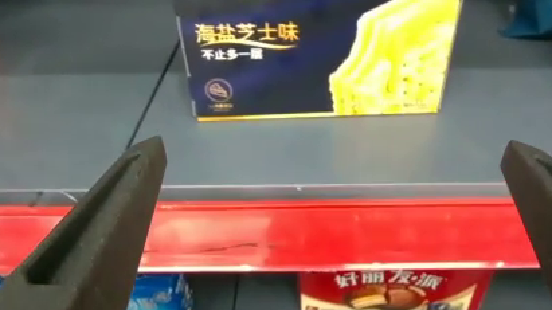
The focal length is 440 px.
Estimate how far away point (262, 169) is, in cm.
27.6
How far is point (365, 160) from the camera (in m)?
0.284
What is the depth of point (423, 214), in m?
0.260
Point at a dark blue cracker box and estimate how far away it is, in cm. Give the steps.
Position in the image: (314, 26)
Opposite edges: (177, 30), (457, 21)
Size in the image = sqrt((457 - 177)^2 + (30 - 21)^2) = 280 px
Real size ≈ 18.7 cm
Distance from the camera = focal length * real size / size in the image = 440 * 18.7 / 280 = 29.4 cm
